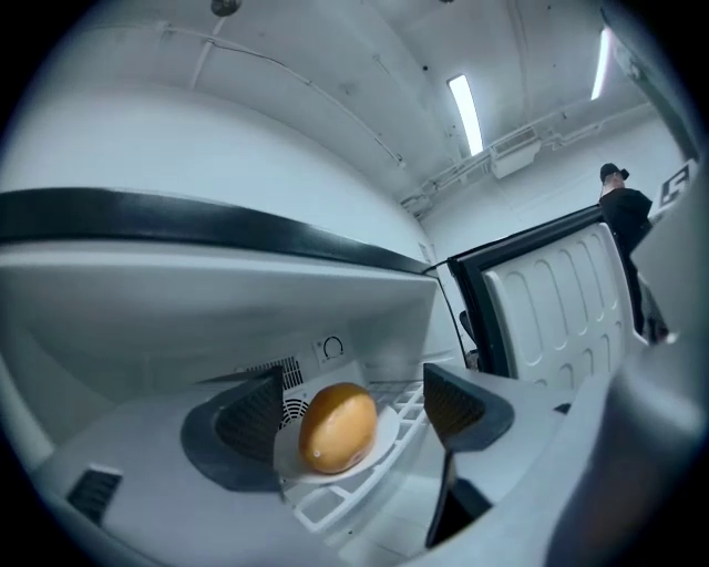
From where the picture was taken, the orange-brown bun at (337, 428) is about 10.6 centimeters away.
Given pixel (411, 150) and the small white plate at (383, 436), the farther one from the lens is pixel (411, 150).
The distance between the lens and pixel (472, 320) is 21.9 centimeters.
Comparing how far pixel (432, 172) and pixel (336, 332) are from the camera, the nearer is pixel (336, 332).
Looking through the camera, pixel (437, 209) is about 328.9 centimeters away.
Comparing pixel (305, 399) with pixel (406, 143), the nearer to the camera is pixel (305, 399).
